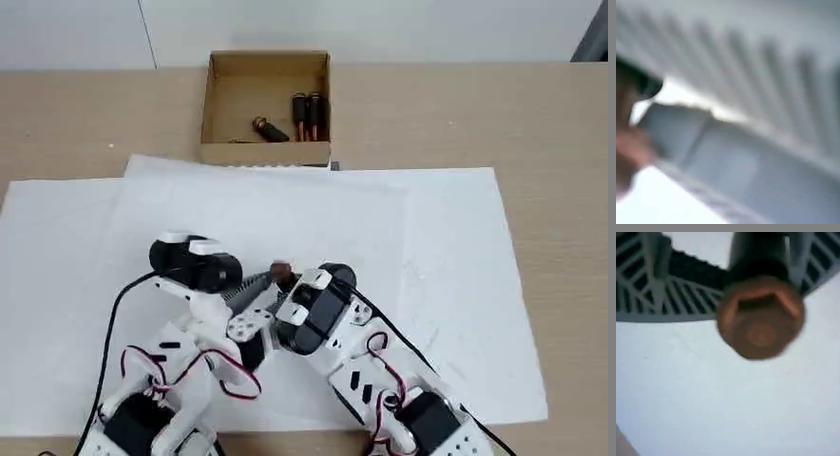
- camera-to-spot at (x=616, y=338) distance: 22 cm
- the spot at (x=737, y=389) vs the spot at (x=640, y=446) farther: The spot at (x=737, y=389)
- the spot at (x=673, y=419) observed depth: 21 cm
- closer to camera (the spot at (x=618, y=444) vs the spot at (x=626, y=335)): The spot at (x=618, y=444)
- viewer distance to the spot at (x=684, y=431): 21 cm
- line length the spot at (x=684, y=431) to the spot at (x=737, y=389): 8 cm
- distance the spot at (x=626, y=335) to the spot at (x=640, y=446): 11 cm
